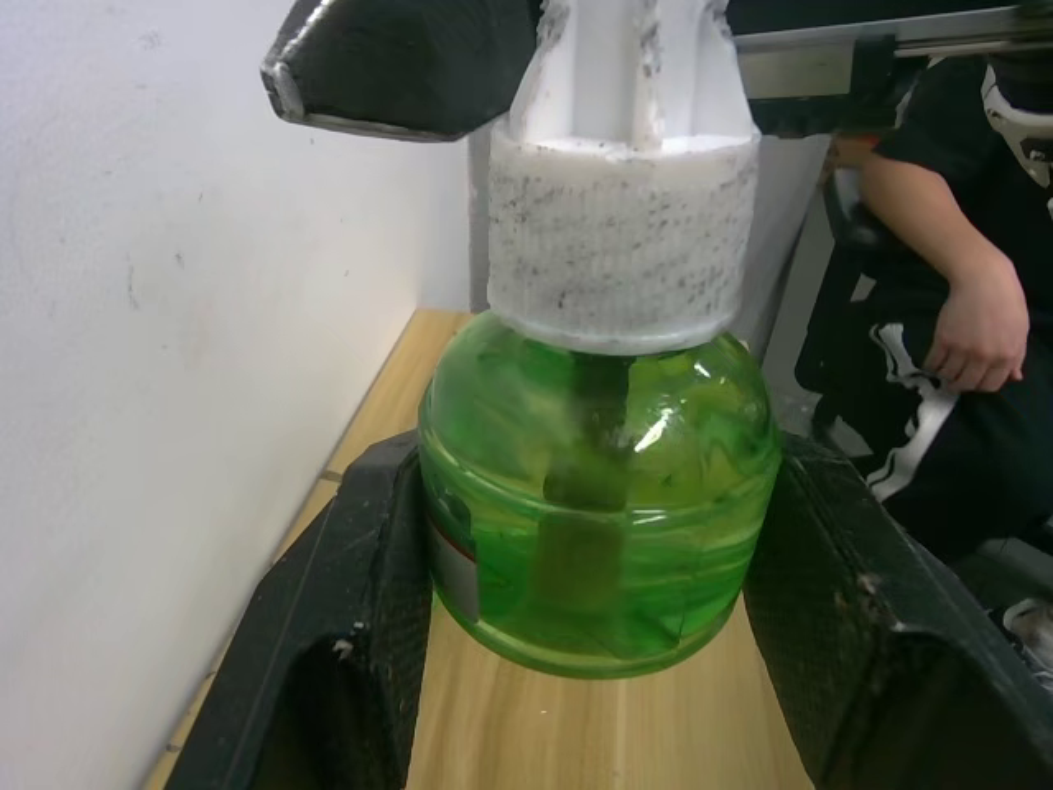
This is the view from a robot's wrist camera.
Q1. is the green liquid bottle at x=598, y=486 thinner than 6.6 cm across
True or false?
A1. true

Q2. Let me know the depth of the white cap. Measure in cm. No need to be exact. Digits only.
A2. 6

